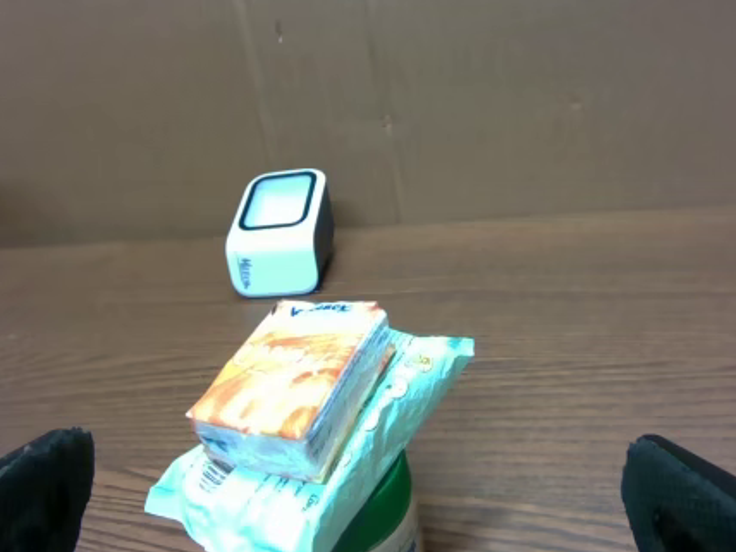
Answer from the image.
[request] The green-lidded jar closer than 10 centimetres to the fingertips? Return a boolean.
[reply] false
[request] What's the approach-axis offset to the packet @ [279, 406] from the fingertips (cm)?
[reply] 8.2
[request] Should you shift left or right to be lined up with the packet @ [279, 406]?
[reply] left
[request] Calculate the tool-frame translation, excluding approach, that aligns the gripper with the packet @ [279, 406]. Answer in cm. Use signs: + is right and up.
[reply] -2.8, -5.7
